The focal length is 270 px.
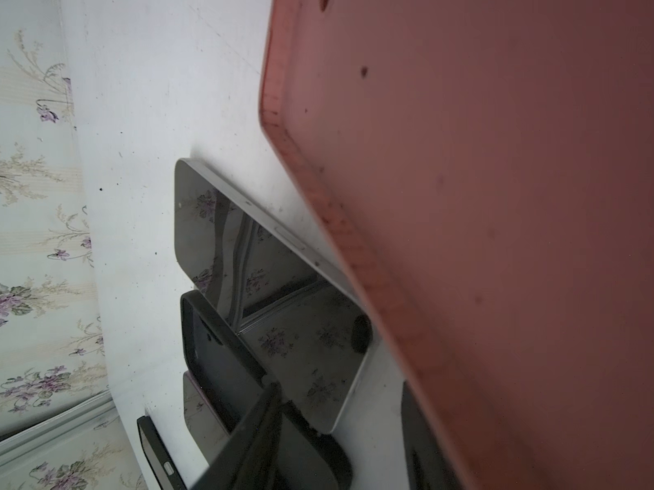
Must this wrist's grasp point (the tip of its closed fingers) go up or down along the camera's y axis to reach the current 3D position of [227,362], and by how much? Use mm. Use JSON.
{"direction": "down", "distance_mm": 21}

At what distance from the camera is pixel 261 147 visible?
0.418 feet

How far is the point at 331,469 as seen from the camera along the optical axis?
0.397ft

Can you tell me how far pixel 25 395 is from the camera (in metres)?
0.605

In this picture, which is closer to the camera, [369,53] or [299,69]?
[369,53]

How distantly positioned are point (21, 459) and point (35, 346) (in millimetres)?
243

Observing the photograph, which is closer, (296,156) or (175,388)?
(296,156)

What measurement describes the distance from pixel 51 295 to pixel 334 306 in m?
0.647

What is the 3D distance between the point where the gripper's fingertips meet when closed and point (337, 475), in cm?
5.1

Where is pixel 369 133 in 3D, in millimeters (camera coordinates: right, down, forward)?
(13, -32, 83)

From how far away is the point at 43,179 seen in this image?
0.432 meters

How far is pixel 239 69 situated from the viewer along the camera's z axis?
12.7 cm

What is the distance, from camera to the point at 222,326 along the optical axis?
0.572ft

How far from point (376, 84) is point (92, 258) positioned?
2.056 ft

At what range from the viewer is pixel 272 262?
13.2cm

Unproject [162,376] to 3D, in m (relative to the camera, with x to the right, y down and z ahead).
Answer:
(-0.189, 0.142, 0.334)

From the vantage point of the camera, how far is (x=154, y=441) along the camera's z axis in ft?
1.323

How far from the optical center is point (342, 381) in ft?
0.379

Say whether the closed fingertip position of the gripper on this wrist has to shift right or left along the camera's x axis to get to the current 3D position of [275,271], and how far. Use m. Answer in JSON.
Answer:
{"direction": "left", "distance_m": 0.029}

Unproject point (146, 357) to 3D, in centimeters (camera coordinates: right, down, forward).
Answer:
(-22.7, 13.4, 36.9)

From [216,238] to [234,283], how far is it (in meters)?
0.027

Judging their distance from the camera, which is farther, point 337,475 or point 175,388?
point 175,388

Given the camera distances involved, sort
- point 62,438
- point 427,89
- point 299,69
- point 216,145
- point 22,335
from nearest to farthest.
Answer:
point 427,89 → point 299,69 → point 216,145 → point 22,335 → point 62,438

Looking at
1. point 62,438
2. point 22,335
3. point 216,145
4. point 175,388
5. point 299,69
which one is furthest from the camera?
point 62,438

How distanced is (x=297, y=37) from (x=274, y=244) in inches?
3.01

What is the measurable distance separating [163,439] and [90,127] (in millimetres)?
382

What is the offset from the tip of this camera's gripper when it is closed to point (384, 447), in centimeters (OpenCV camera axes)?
(1.8, 2.6, 1.5)
